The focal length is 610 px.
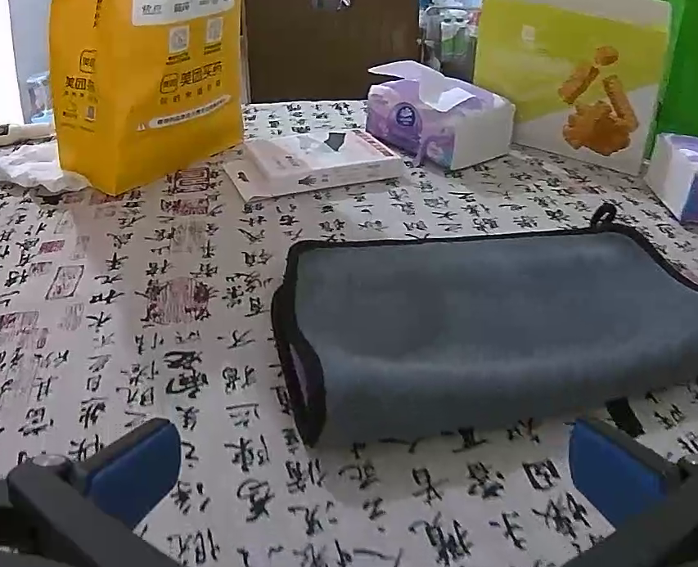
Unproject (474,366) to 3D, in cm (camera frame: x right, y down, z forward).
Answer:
(6.7, 4.5, 32.4)

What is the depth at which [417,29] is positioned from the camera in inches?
50.50

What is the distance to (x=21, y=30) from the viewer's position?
96.69 inches

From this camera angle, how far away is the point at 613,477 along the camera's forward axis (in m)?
0.114

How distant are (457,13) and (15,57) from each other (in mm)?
1982

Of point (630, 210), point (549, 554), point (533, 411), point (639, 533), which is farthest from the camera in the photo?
point (630, 210)

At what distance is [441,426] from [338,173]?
0.310 metres

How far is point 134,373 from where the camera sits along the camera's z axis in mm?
353

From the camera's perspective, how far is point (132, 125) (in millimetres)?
517

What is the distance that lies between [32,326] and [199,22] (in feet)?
1.000

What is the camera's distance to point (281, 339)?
0.376m

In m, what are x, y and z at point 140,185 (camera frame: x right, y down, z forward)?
(-0.202, -0.094, 0.563)

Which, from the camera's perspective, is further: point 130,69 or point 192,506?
point 130,69

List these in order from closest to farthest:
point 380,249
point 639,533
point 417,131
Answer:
point 639,533
point 380,249
point 417,131

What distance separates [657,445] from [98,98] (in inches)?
20.64

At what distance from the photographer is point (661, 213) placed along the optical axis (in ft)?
1.815

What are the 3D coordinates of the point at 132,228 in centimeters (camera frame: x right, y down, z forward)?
(-18.5, -4.6, 49.8)

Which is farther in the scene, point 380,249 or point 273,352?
point 380,249

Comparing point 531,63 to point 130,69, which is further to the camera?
point 531,63

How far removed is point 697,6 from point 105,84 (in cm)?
64.6

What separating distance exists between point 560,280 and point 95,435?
324mm

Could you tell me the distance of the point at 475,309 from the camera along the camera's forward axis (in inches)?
15.40

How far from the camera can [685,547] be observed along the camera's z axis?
2.67 inches
